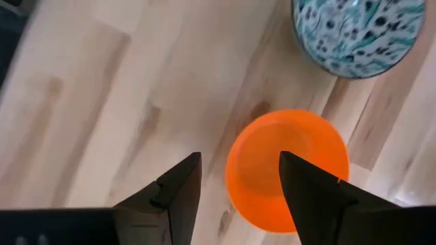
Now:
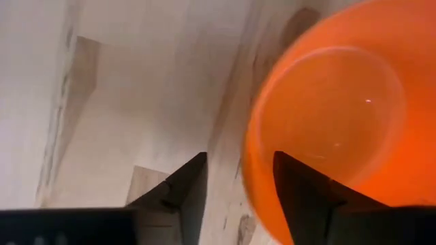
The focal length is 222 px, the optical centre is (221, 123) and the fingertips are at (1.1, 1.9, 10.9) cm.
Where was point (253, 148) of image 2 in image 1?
[233, 170]
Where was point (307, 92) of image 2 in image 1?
[263, 142]
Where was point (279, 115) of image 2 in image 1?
[248, 153]
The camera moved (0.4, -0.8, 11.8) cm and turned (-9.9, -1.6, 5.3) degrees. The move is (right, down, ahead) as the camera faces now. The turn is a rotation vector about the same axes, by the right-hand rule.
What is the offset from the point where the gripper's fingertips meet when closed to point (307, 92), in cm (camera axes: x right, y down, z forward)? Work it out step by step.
Match in image 1: (263, 142)
Lens distortion: small
Corrected for the turn = (263, 142) rotated by (9.9, 1.6, -5.3) degrees = (269, 99)
Disparity in x = 269 - 307 = -38 px
Pixels from centre = 269 - 221 = 48 px
Depth = (focal length * move right - pixels from centre * move ahead) / disparity = (222 * 0.4 - 48 * 11.8) / (-38) = (88.8 - 566.4) / (-38) = -477.6 / (-38) = 12.6 cm
Right of the camera = (x - centre x) * depth / focal length = (307 - 221) * 12.6 / 222 = 4.9 cm
Down from the camera = (y - centre y) * depth / focal length = (92 - 123) * 12.6 / 222 = -1.8 cm
Offset = (right, down, depth) - fingertips = (4.9, -1.8, 12.6) - (1.1, 1.9, 10.9) = (3.8, -3.7, 1.7) cm
Would the fingertips close on that exact spot? no
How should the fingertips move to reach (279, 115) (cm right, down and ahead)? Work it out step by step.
Match in image 1: (248, 153)
Lens distortion: small
Corrected for the turn = (248, 153) rotated by (9.9, 1.6, -5.3) degrees = (255, 112)
Disparity in x = 255 - 279 = -24 px
Pixels from centre = 255 - 221 = 34 px
Depth = (focal length * move right - pixels from centre * move ahead) / disparity = (222 * 0.4 - 34 * 11.8) / (-24) = (88.8 - 401.2) / (-24) = -312.4 / (-24) = 13.0 cm
Right of the camera = (x - centre x) * depth / focal length = (279 - 221) * 13.0 / 222 = 3.4 cm
Down from the camera = (y - centre y) * depth / focal length = (115 - 123) * 13.0 / 222 = -0.5 cm
Offset = (right, down, depth) - fingertips = (3.4, -0.5, 13.0) - (1.1, 1.9, 10.9) = (2.3, -2.4, 2.1) cm
Would the fingertips close on that exact spot? no
